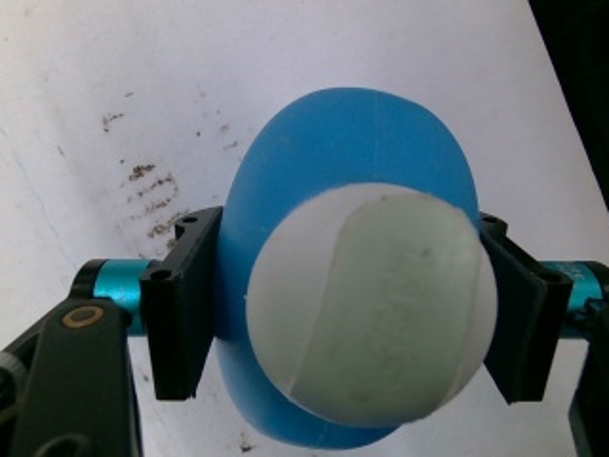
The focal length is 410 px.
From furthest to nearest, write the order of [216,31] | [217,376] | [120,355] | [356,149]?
[217,376]
[216,31]
[356,149]
[120,355]

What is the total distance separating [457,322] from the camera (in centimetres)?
6.1

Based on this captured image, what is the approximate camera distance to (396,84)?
9.29 inches

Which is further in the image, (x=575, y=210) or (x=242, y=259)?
(x=575, y=210)

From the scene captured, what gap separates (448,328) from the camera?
0.200 ft

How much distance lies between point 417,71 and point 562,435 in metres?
0.242

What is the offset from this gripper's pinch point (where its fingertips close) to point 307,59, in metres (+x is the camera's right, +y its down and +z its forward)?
(-0.007, -0.103, 0.120)

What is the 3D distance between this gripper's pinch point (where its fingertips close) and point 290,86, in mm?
151

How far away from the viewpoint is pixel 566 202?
244mm

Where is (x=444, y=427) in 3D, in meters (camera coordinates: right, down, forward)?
(0.088, 0.125, 0.259)

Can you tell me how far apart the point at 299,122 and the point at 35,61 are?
219 millimetres

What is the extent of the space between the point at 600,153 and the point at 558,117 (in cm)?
15.8

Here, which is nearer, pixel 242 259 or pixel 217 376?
pixel 242 259

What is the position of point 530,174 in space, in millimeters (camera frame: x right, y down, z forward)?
(132, -32, 242)

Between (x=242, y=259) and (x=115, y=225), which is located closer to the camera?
(x=242, y=259)

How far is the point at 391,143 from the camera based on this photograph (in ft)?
0.285

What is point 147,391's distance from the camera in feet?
0.826

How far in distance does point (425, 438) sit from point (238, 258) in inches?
9.06

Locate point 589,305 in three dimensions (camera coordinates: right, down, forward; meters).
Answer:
(0.056, 0.015, 0.082)

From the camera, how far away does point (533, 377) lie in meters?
0.083

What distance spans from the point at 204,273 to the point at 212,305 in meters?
0.011

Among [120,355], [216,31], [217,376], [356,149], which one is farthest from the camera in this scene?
[217,376]

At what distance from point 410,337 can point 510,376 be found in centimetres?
3.8

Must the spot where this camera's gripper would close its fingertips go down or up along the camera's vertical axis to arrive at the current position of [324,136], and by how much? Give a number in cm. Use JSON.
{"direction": "up", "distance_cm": 2.7}

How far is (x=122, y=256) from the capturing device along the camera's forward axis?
9.58 inches

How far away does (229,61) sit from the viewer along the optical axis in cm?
23.3

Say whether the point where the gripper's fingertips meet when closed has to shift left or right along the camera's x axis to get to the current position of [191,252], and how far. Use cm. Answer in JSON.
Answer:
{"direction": "left", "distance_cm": 3.2}
